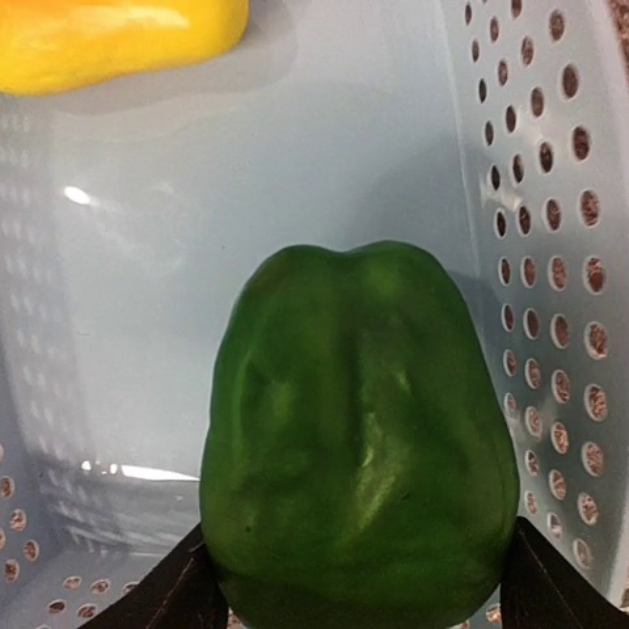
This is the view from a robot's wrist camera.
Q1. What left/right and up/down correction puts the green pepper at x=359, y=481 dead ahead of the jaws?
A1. left by 1 millimetre, up by 31 millimetres

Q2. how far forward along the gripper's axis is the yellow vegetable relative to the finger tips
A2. 56 millimetres

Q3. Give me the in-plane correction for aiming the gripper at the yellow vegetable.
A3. left by 107 millimetres, up by 122 millimetres

